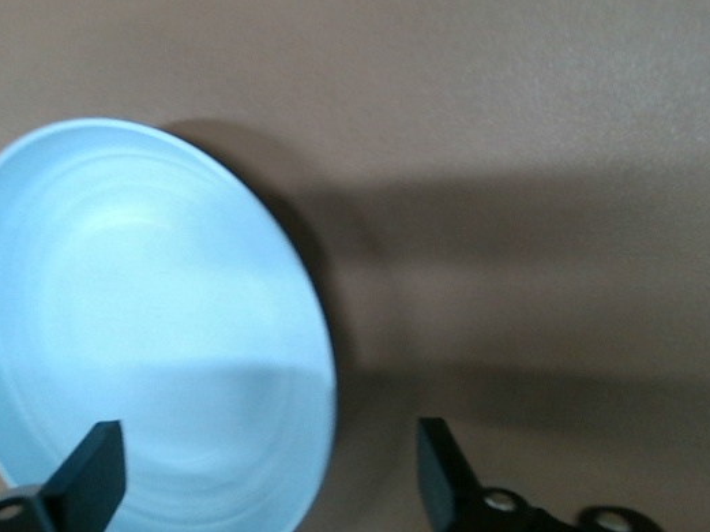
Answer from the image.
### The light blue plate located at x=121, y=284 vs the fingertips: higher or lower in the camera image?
Higher

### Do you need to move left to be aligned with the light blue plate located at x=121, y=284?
Yes

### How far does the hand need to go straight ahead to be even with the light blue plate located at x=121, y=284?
0.081 meters

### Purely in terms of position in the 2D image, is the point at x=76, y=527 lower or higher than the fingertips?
Lower

